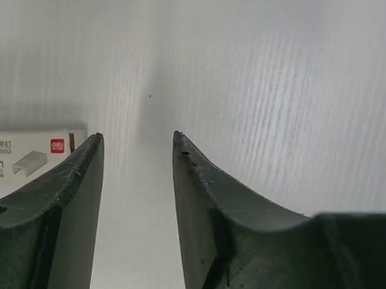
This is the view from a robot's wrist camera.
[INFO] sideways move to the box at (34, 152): left 6cm
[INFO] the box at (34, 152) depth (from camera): 21cm
